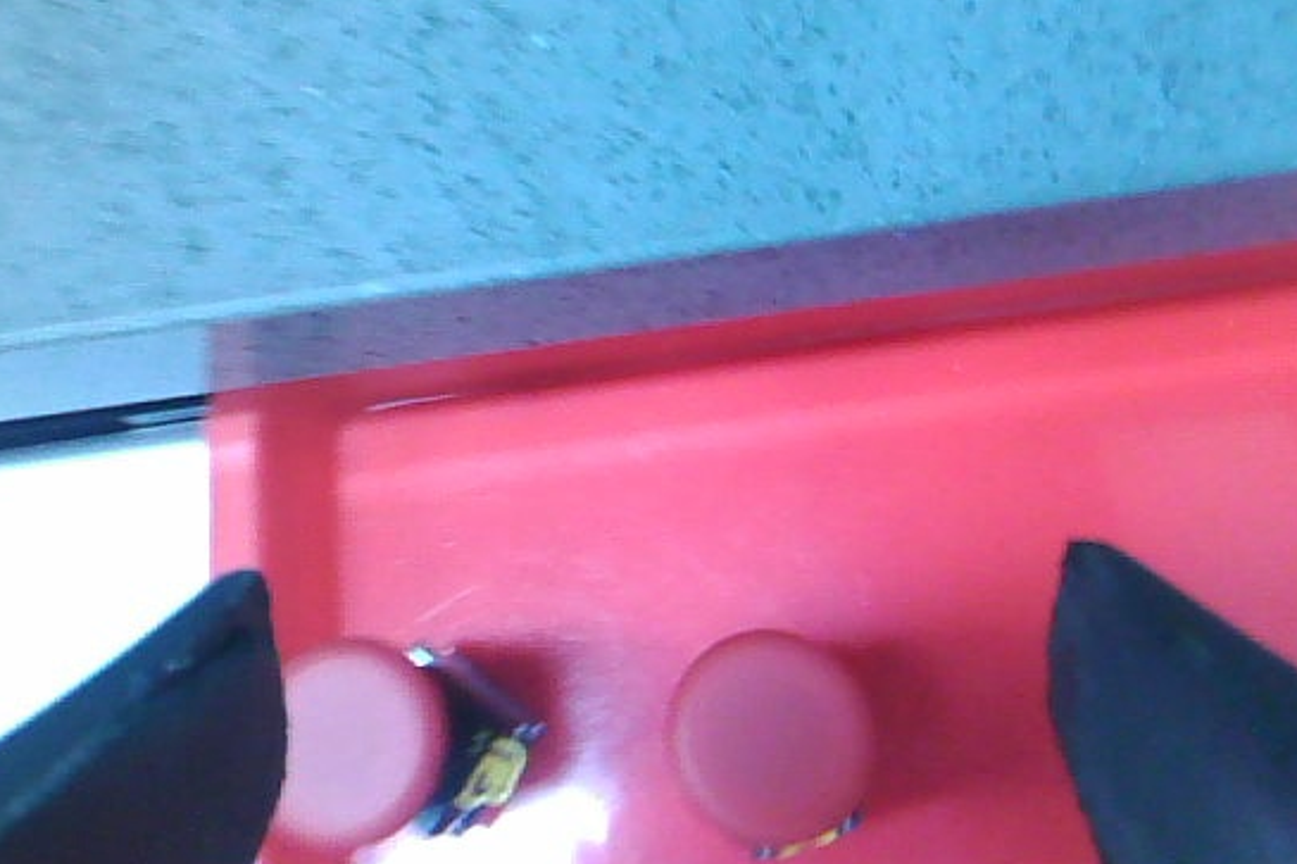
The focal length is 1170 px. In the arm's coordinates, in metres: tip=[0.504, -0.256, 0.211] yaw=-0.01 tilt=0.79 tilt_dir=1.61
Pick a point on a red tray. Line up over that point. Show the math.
Red tray: pixel (865, 479)
Going straight down, the gripper lands at: (717, 748)
Gap right in the picture ≈ 0.039 m
Gap up in the picture ≈ 0.071 m
Picture right, in the arm's axes = (cos(yaw), sin(yaw)) = (cos(-0.01), sin(-0.01)) = (1.000, -0.010)
Picture up, in the arm's axes = (-sin(yaw), cos(yaw)) = (0.010, 1.000)
Move = gap right · picture right + gap up · picture up = 0.039 · (1.000, -0.010) + 0.071 · (0.010, 1.000) = (0.040, 0.071) m
New position = tip + move = (0.504, -0.256) + (0.040, 0.071) = (0.544, -0.185) m
Distance to move = √(0.040² + 0.071²) = 0.081 m
Already lined up (within 0.02 m)? 0.081 ≥ 0.02, so no
